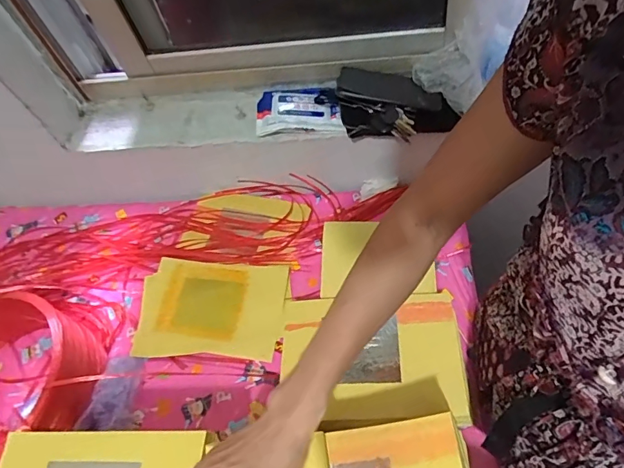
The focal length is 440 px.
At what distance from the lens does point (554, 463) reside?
1.323 ft

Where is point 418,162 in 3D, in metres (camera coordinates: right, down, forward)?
(0.188, -0.127, 0.769)

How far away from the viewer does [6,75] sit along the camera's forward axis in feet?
2.494

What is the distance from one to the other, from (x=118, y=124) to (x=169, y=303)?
36.2 cm

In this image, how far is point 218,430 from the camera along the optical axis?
2.131 ft

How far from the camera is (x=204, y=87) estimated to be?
31.84 inches

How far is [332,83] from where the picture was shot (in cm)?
74.4

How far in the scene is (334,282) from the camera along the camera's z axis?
0.639 meters

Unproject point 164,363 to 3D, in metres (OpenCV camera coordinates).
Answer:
(-0.231, 0.203, 0.708)

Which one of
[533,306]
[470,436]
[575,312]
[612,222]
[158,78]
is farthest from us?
[158,78]

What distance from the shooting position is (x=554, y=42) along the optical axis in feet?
0.842

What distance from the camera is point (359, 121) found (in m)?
0.689

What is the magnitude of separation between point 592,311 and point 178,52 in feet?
2.414

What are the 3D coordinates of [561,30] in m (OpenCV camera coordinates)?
(0.145, -0.118, 0.249)

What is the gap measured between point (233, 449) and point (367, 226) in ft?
1.209

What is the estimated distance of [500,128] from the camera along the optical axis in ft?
1.079

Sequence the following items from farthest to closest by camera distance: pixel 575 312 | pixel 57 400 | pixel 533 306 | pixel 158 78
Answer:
1. pixel 158 78
2. pixel 57 400
3. pixel 533 306
4. pixel 575 312

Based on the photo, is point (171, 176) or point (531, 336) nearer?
point (531, 336)

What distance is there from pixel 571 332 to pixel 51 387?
61.5 cm

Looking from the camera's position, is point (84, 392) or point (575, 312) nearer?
point (575, 312)

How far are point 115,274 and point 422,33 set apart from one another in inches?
26.07

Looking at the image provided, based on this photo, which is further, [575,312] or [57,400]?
[57,400]

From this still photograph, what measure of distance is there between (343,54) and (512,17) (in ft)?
0.862
